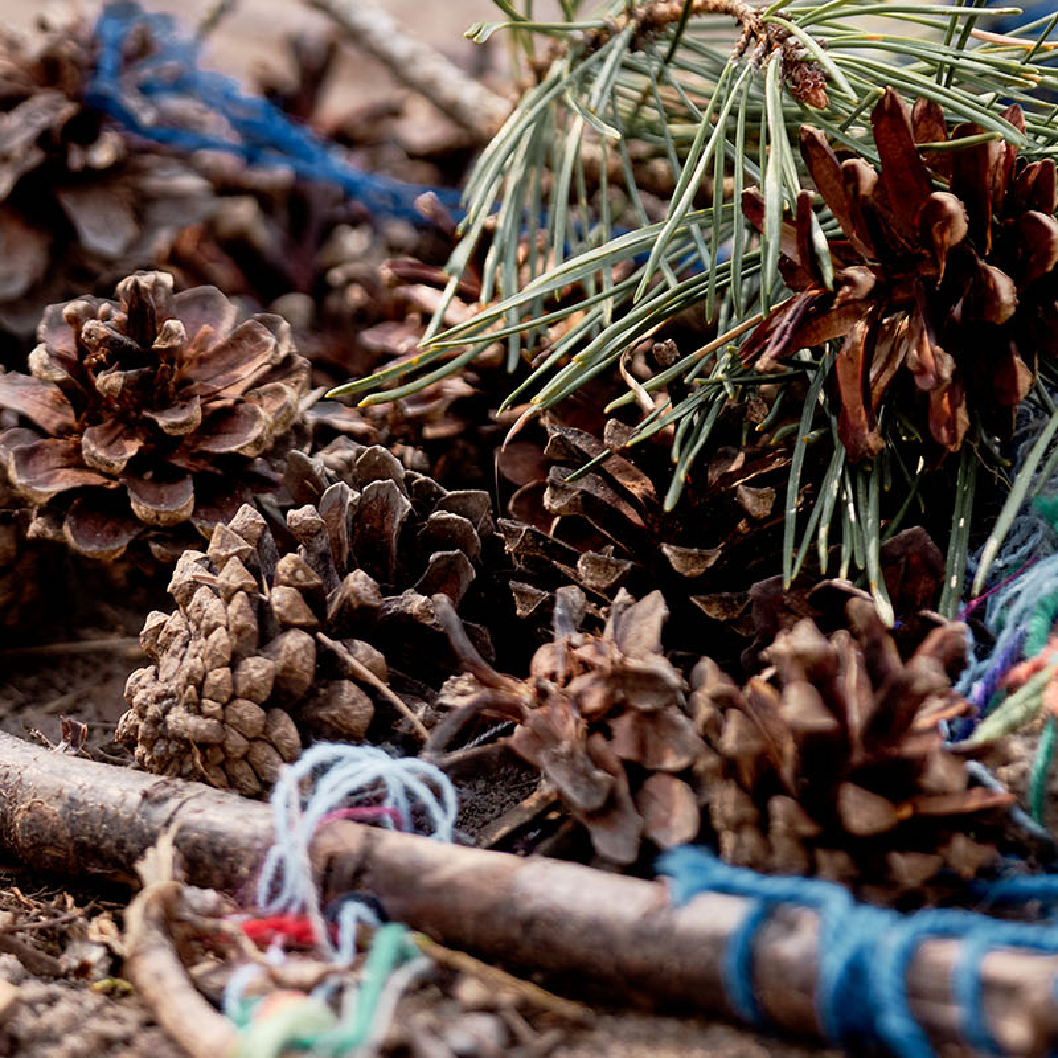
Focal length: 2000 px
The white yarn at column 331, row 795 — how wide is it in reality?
About 2.3cm
